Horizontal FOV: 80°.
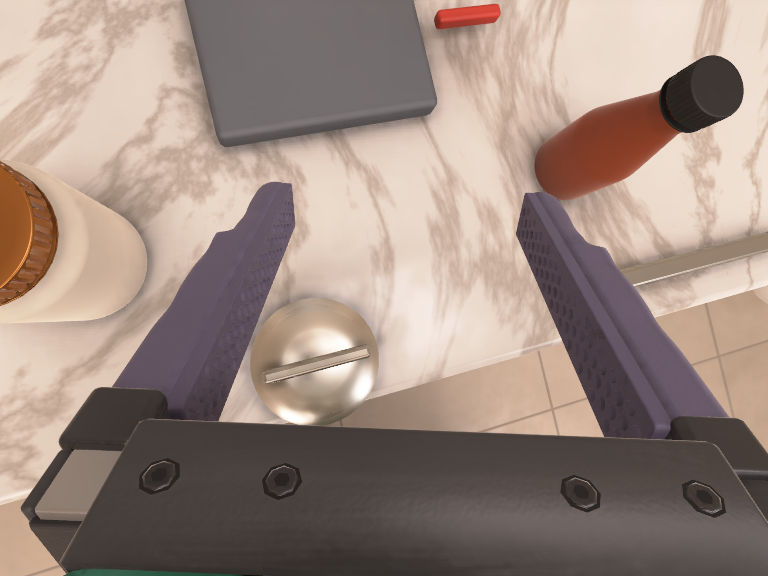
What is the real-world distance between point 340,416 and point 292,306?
0.08 metres

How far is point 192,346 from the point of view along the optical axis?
0.09m

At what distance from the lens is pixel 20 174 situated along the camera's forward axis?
194 mm

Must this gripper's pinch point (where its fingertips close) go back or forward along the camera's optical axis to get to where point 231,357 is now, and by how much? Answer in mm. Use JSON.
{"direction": "back", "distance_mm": 62}

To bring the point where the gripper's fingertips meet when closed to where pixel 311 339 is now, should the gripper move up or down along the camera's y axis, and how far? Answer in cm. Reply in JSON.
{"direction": "down", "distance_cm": 6.3}

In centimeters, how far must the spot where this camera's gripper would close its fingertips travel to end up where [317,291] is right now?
18.0

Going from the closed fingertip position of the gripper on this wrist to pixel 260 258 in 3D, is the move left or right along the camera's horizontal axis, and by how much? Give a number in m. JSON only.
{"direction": "left", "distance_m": 0.041}

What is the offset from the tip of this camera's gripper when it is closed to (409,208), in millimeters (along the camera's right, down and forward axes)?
(11, -32, 185)

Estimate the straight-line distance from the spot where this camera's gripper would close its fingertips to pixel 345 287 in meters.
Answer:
0.18

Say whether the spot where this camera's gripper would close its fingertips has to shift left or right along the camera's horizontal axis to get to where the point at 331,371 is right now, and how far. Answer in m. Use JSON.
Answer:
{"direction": "left", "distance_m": 0.044}

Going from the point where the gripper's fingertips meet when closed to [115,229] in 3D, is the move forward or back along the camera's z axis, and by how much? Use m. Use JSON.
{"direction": "forward", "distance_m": 0.093}

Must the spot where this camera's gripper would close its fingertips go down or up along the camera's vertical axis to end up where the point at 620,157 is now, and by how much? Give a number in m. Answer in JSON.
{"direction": "up", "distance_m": 0.056}

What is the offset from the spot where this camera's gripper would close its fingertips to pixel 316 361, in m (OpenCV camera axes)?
(-0.052, 0.076, 0.133)

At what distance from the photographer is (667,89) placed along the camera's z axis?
252 millimetres

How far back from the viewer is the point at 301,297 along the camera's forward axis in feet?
1.09

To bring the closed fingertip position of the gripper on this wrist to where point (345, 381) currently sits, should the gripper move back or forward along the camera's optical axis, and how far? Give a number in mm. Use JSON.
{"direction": "forward", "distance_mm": 148}

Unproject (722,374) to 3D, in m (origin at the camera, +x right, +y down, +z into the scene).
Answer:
(1.073, 0.274, 1.457)

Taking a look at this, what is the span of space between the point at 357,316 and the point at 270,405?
0.08 meters

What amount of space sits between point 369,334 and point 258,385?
82 mm

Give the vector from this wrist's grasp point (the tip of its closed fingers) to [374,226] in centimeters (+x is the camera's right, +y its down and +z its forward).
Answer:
(-1.5, -1.8, 17.9)
